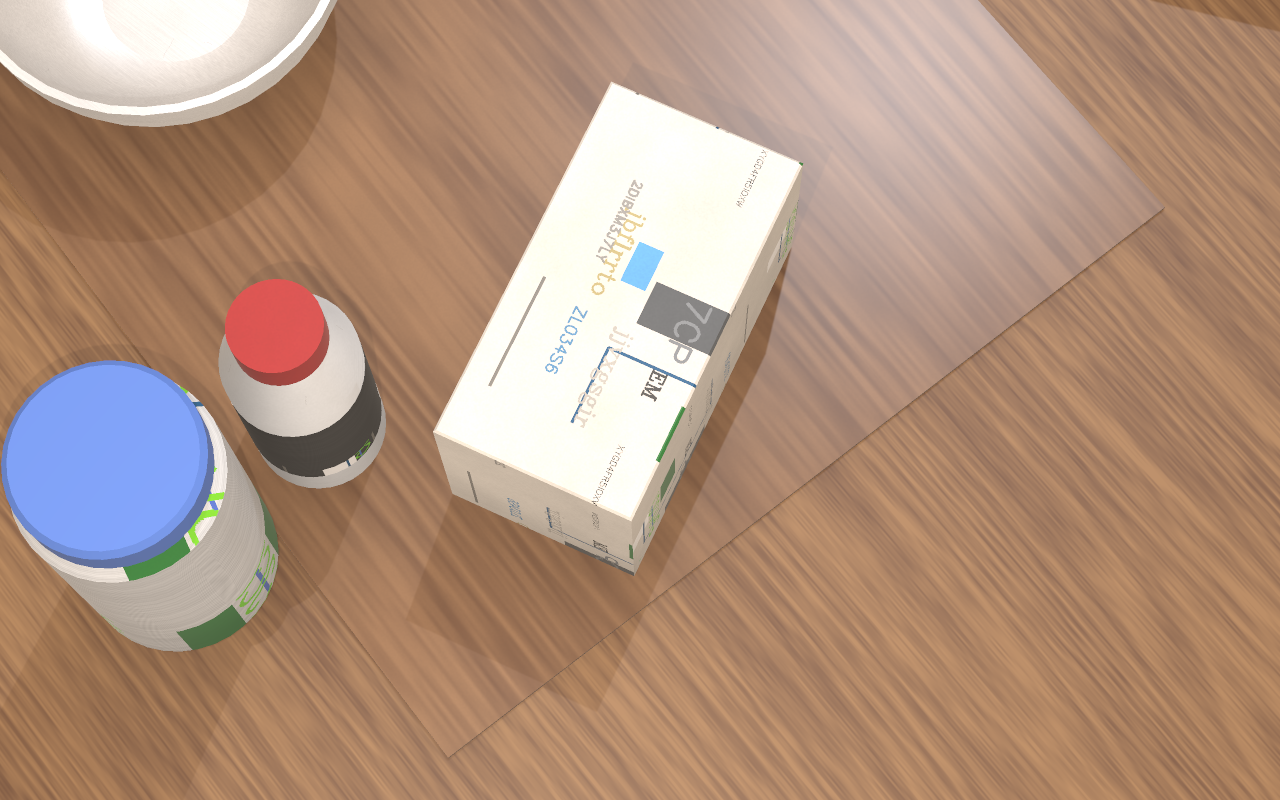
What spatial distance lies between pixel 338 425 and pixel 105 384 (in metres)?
0.092

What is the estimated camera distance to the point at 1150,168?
893 millimetres

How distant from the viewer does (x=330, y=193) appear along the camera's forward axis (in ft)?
2.923

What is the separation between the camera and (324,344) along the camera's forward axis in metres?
0.769

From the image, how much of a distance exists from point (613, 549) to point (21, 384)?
217 millimetres

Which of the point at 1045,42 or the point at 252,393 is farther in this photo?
the point at 1045,42

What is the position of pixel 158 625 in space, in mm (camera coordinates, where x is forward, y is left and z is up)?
(798, 152, -71)

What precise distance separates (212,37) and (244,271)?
89 mm

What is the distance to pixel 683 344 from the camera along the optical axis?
0.792m

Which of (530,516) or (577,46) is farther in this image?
(577,46)

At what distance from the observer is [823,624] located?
0.846 m

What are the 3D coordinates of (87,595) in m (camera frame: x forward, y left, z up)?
(0.771, 0.168, -0.060)

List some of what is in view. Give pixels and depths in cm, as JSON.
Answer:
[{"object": "jar", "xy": [140, 505], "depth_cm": 72.5}]

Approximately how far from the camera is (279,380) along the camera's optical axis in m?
0.767

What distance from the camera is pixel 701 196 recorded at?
0.807 meters

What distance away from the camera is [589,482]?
780 mm

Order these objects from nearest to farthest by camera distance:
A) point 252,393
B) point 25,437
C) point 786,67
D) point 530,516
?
1. point 25,437
2. point 252,393
3. point 530,516
4. point 786,67

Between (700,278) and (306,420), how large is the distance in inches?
5.17
